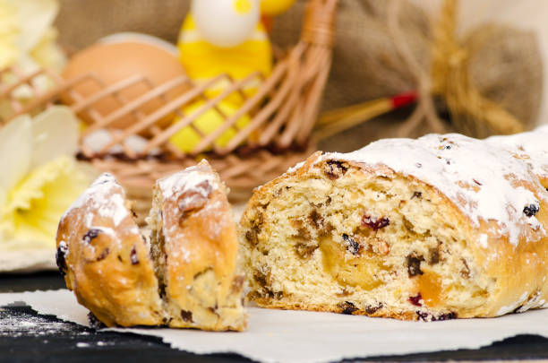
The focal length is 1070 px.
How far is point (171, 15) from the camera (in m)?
0.555
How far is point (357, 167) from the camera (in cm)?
33.4
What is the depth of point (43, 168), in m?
0.403
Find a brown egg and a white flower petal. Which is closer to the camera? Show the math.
Brown egg: at (121, 68), depth ≈ 46.4 cm
White flower petal: at (54, 134), depth ≈ 41.0 cm
Compare the depths: 41.0 < 46.4
Answer: white flower petal
